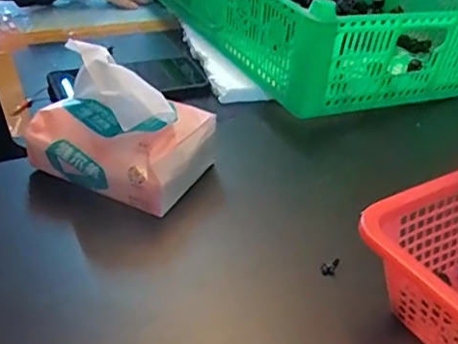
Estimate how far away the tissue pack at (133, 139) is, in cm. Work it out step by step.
Edge pixels: (40, 108), (195, 183)
Physical span ≈ 14.5 cm
Span in the image = √((195 - 40)² + (183 - 108)²) = 172 px
Focal length ≈ 550 px
Distance = focal length · physical span / span in the image = 550 · 14.5 / 172 = 46.4 cm
